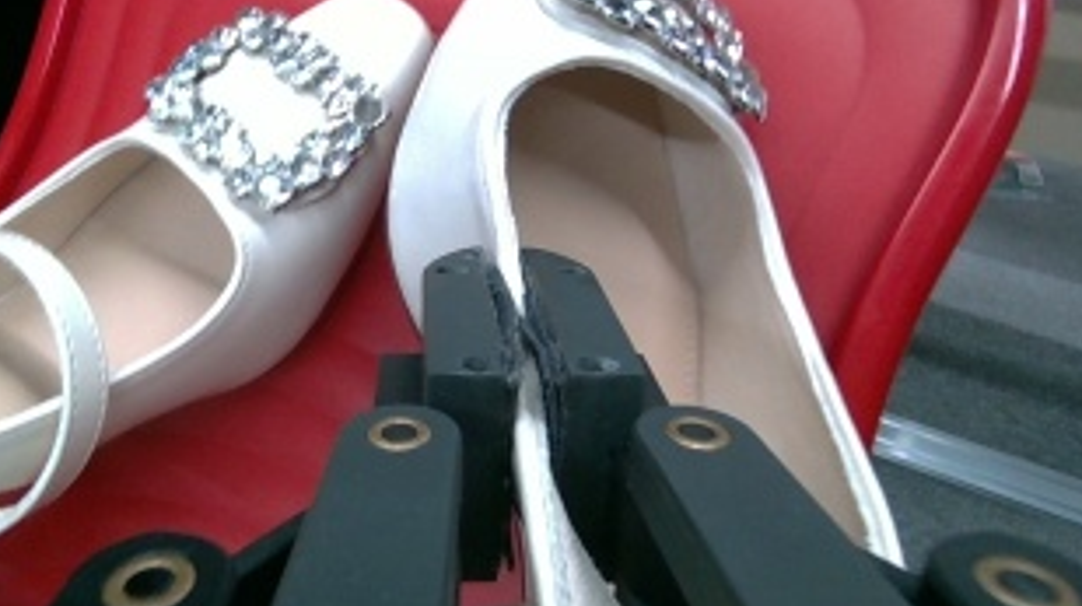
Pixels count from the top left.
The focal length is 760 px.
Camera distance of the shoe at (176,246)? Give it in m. Close to 0.206 m.
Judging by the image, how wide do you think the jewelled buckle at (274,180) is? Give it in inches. 1.5 in
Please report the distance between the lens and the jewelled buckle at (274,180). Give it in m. Close to 0.171 m.
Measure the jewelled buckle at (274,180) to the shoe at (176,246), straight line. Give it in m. It's about 0.051 m.
